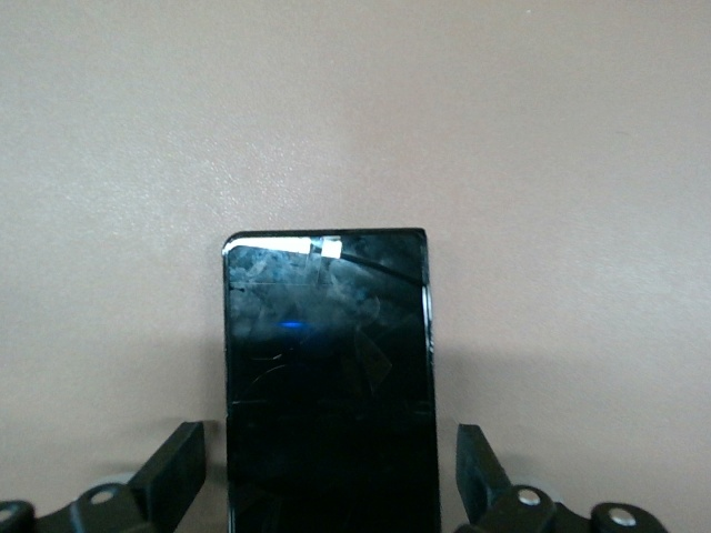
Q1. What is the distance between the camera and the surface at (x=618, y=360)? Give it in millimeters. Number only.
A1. 174

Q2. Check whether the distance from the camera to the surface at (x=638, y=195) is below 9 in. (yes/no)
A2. yes

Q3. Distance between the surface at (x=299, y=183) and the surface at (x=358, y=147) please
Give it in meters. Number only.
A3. 0.027

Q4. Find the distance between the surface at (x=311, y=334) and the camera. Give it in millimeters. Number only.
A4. 141

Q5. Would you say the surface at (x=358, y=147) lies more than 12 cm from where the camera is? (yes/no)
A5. yes

